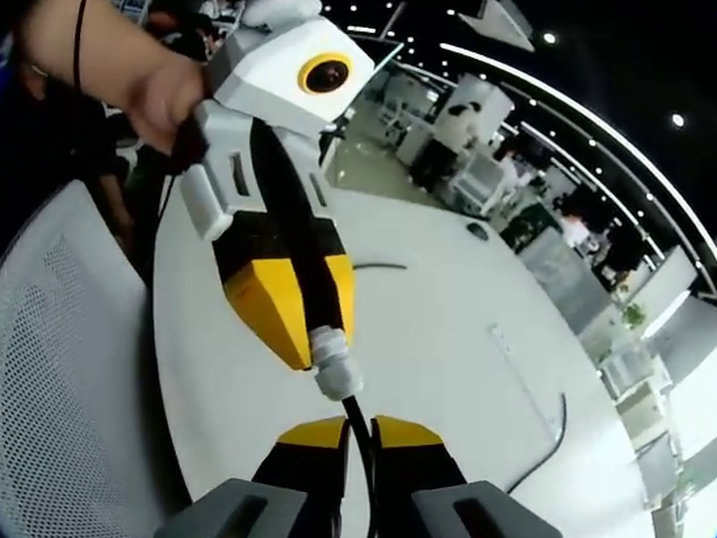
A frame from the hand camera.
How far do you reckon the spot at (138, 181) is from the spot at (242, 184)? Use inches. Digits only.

36.1

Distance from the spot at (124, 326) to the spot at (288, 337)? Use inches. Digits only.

9.4

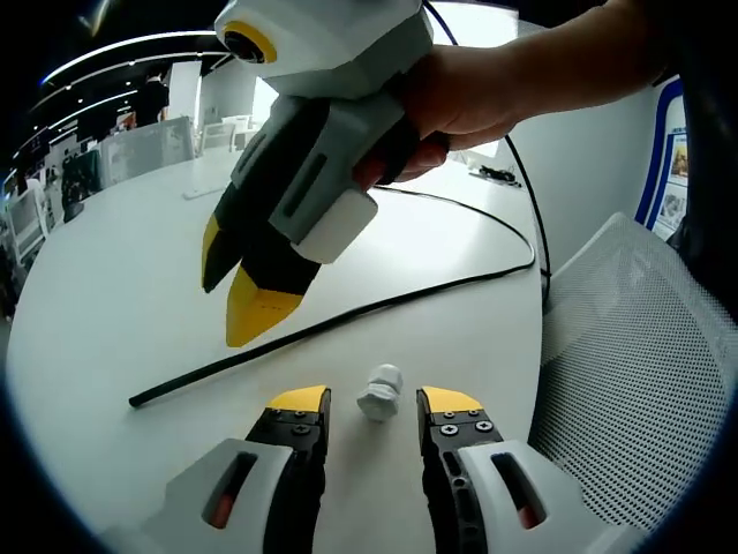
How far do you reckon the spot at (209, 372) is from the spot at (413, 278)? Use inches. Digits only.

8.1

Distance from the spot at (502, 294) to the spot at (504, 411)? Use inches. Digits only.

6.1

